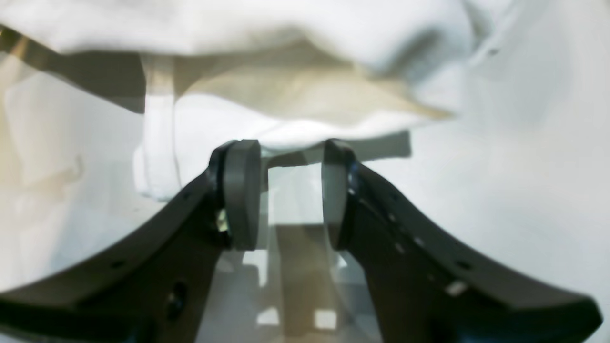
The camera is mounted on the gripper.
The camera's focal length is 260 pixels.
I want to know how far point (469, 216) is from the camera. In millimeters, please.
About 113 millimeters from the camera.
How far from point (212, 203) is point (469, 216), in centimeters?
~11 centimeters
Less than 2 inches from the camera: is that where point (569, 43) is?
Nope
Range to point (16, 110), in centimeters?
Roughly 16 centimeters.
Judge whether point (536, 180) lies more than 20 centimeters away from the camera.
Nope
